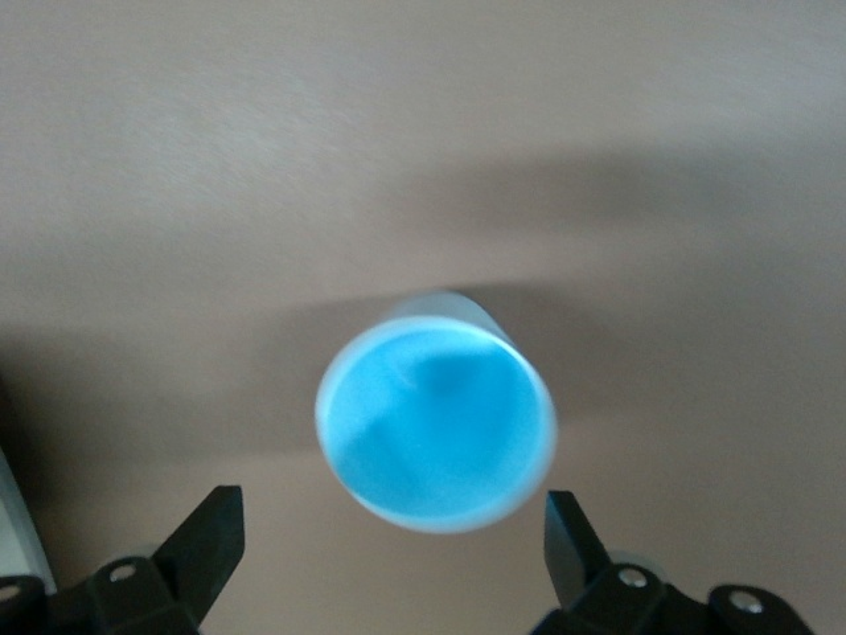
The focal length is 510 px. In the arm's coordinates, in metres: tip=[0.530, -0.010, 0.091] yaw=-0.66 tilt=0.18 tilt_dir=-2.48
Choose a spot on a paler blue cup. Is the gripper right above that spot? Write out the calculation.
Paler blue cup: at (436, 416)
Where the gripper would land: (408, 437)
Offset right in the picture ≈ 0.011 m
Offset up in the picture ≈ -0.001 m
Picture right, in the arm's axes = (cos(yaw), sin(yaw)) = (cos(-0.66), sin(-0.66)) = (0.790, -0.613)
Picture up, in the arm's axes = (-sin(yaw), cos(yaw)) = (0.613, 0.790)
Move = offset right × picture right + offset up × picture up = 0.011 × (0.790, -0.613) + (-0.001) × (0.613, 0.790) = (0.008, -0.008) m
New position = tip + move = (0.530, -0.010) + (0.008, -0.008) = (0.538, -0.018) m
Length of the move = √(0.008² + (-0.008)²) = 0.011 m
Lined up (within 0.02 m)? 0.011 < 0.02, so yes
